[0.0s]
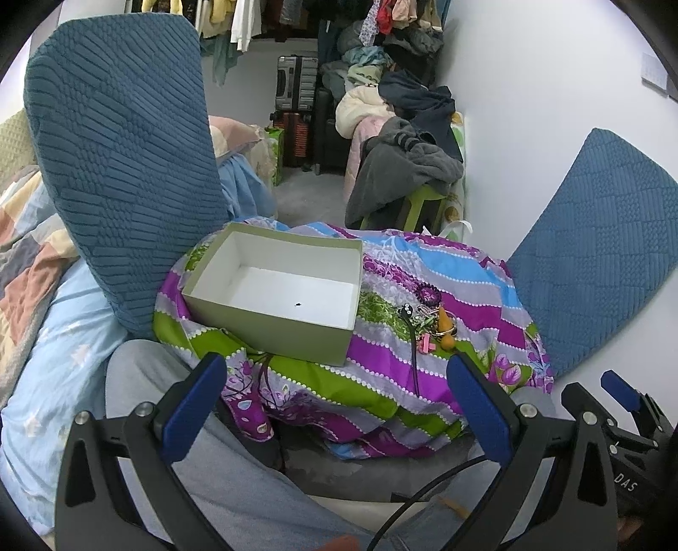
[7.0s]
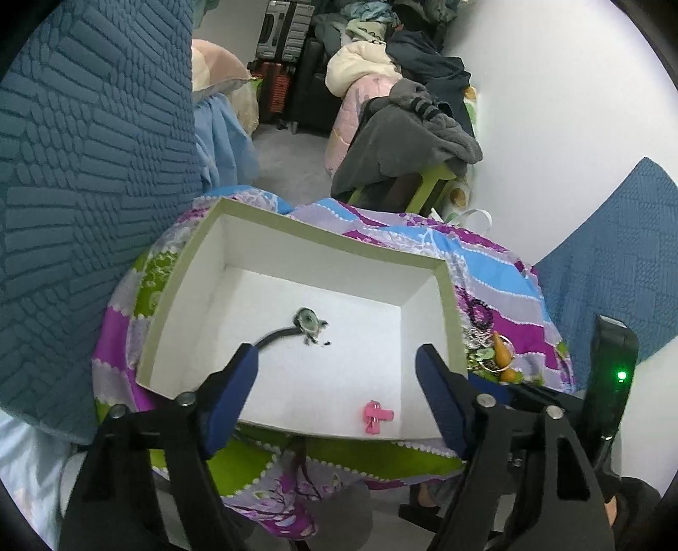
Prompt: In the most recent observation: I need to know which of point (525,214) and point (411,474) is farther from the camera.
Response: point (525,214)

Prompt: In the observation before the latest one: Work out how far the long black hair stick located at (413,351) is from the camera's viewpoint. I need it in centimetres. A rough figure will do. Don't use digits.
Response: forty-two centimetres

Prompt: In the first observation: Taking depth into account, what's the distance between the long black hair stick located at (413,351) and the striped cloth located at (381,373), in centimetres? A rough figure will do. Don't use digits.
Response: seven centimetres

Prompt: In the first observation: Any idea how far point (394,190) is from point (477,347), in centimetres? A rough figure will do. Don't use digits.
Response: sixty-three centimetres

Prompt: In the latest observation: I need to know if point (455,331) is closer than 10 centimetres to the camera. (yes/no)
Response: no

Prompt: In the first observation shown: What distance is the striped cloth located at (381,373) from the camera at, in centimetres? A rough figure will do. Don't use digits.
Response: thirty-eight centimetres

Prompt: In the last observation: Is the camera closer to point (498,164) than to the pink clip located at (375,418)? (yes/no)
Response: no

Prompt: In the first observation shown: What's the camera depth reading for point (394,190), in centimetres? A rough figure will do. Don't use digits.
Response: eighty-eight centimetres

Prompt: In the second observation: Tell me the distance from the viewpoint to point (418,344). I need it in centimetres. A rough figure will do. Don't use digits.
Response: twenty-eight centimetres

